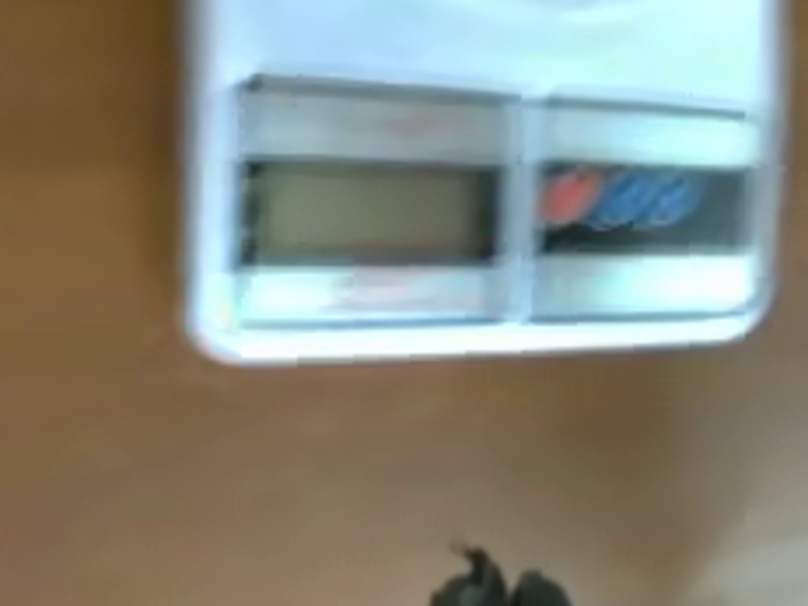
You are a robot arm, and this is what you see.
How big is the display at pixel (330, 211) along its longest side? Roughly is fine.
6 cm
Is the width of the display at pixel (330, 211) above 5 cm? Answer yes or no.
no
